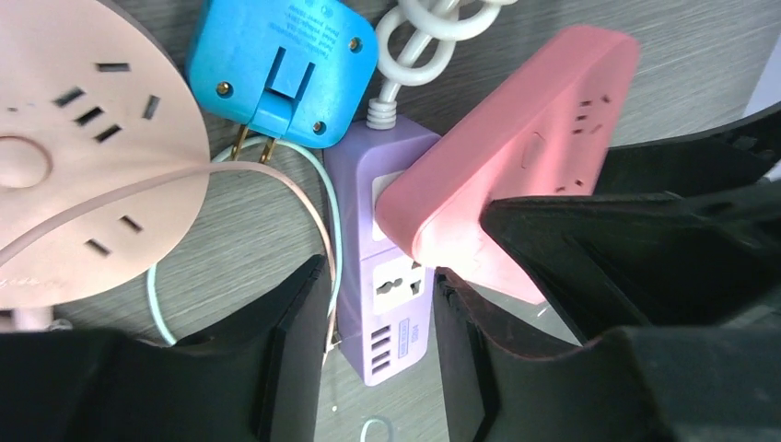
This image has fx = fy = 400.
Input: If this image had been mistakenly mirrored left-to-right, on which side of the blue plastic plug adapter would the pink charger appear, right or left?
Output: left
Input: If the camera moved only as far as the blue plastic plug adapter is away, would it still fall short of the purple plastic power strip?
Output: yes
Input: Suppose a bug flipped the camera feed horizontally. Would the purple plastic power strip then show up to the left or right of the pink charger?
Output: right
Input: With one ping from a sonar on the camera, would it pick up the echo off the blue plastic plug adapter before the one off the purple plastic power strip?
Output: yes
